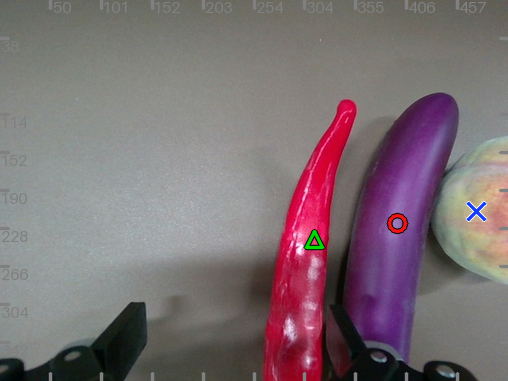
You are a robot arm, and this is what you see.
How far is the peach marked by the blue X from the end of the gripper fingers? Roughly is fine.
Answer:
13 centimetres from the fingertips.
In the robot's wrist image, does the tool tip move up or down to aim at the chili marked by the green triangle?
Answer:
Go up.
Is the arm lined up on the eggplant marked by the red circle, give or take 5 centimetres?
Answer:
No
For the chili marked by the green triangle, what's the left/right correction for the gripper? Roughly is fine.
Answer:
It comes to 4 centimetres to the right.
